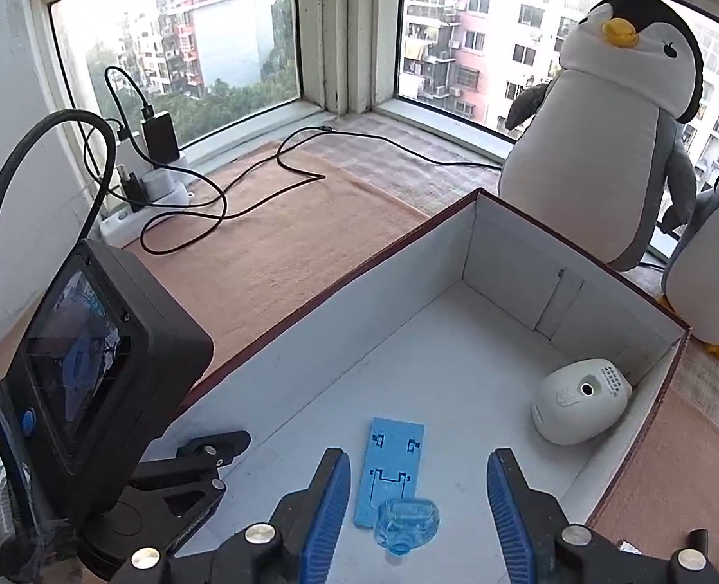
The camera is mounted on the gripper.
Seen from the camera, of the white power strip located at (x=149, y=193) and the spot at (x=536, y=348) the further one is the white power strip located at (x=149, y=193).
The distance from the spot at (x=536, y=348) to the spot at (x=547, y=96) is 25.3 cm.
Ranking the spot at (x=620, y=424) and the spot at (x=547, y=96) by depth, the farther comes out as the spot at (x=547, y=96).
Weighing the spot at (x=431, y=557) against the spot at (x=429, y=114) for camera distance, the nearer is the spot at (x=431, y=557).
From the white power strip located at (x=149, y=193) to the spot at (x=431, y=557) it is 48.1 cm.
The scene depth at the spot at (x=703, y=419) is 24.7 cm.
Measured from the camera, the spot at (x=481, y=319) is 33.0 cm away.
